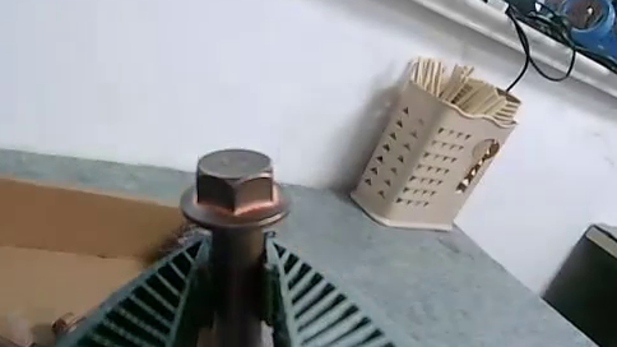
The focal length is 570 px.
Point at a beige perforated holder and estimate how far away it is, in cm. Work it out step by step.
Location: (434, 152)
Edges: (400, 226), (458, 108)
Size in the image = sqrt((458 - 400)^2 + (226 - 108)^2) = 131 px
Actual size ≈ 14.7 cm
Distance = focal length * actual size / size in the image = 570 * 14.7 / 131 = 64.0 cm
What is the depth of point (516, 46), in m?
0.65
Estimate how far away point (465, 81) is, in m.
0.64
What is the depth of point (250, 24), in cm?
50.9
